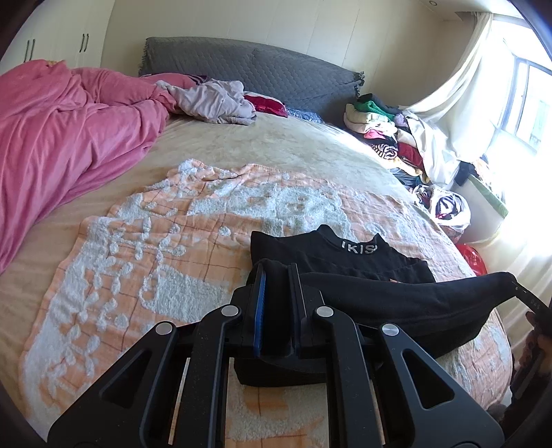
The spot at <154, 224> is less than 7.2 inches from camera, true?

no

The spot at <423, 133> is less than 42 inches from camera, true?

no

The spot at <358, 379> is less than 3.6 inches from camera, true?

yes

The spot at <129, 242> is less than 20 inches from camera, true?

yes

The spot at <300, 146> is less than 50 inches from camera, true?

yes

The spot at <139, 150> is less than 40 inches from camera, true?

yes

